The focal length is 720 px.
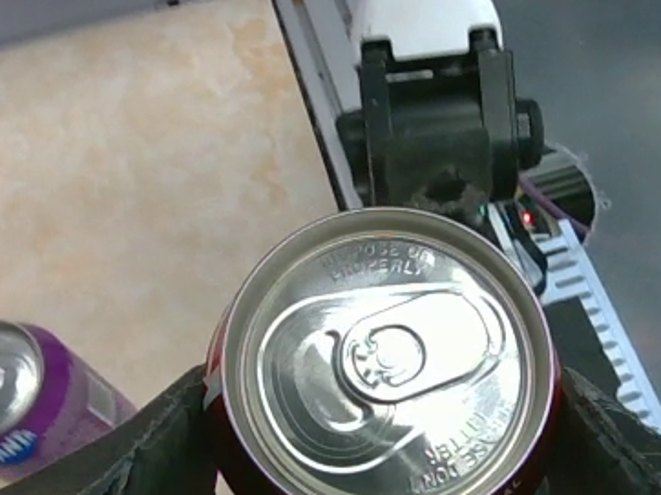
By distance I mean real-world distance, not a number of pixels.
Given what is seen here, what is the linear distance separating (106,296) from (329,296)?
354 mm

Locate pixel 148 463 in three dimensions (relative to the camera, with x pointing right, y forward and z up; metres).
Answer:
(-0.025, 0.097, -0.029)

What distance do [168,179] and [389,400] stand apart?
39.6 cm

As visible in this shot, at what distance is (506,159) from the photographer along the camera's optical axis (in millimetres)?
306

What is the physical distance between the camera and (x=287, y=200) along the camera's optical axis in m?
0.465

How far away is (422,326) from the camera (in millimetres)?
114

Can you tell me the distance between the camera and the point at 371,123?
0.309 m

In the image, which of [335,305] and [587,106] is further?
[587,106]

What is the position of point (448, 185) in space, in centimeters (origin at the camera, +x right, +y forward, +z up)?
(5.2, 31.4, 2.7)

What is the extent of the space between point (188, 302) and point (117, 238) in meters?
0.068

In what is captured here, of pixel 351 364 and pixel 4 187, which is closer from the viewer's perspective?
pixel 351 364

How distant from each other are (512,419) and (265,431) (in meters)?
0.038

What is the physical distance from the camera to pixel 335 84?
50.4 cm

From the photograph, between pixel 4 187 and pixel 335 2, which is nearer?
pixel 4 187

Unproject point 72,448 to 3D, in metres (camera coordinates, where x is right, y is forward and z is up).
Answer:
(-0.114, 0.318, -0.089)

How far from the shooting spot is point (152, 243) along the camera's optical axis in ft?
1.504

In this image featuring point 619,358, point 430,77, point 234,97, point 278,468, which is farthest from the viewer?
point 234,97

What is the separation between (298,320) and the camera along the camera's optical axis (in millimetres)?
115

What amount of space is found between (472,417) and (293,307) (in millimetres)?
33

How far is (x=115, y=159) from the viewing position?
494mm

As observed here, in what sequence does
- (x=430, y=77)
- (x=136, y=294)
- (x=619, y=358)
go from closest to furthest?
(x=430, y=77)
(x=619, y=358)
(x=136, y=294)

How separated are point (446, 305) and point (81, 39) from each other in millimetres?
509

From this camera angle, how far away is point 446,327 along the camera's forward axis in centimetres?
11.4
